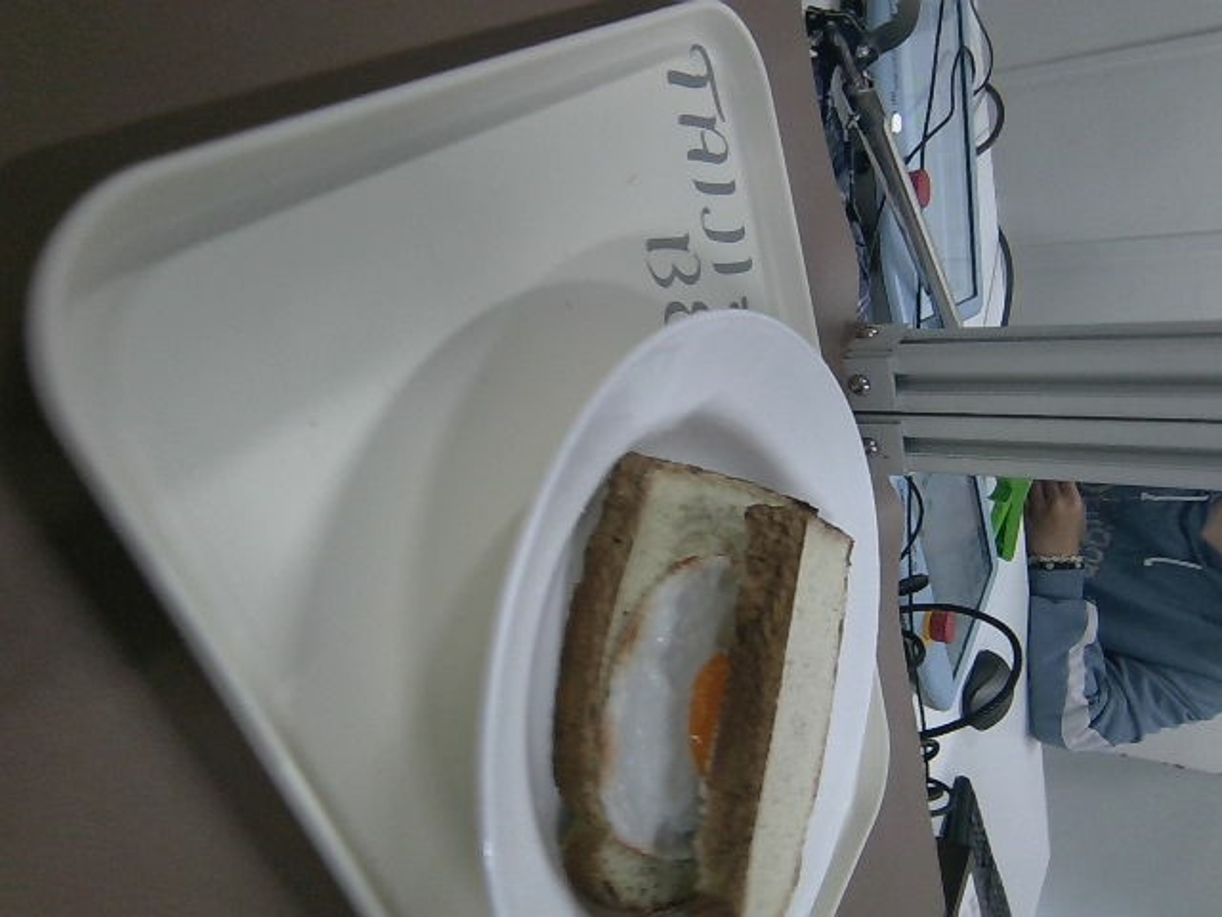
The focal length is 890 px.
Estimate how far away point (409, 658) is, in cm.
21.5
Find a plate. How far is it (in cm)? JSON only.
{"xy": [728, 392], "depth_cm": 29.1}
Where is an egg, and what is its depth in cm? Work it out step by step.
Position in the image: (669, 663)
Edge pixels: (639, 849), (687, 559)
Size in pixels = √((687 − 639)² + (849 − 559)²) = 294 px
Real size ≈ 8.5 cm
Depth = focal length × real size ÷ size in pixels = 890 × 8.5 ÷ 294 = 25.7 cm
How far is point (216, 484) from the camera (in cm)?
17.3
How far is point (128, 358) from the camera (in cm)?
15.9
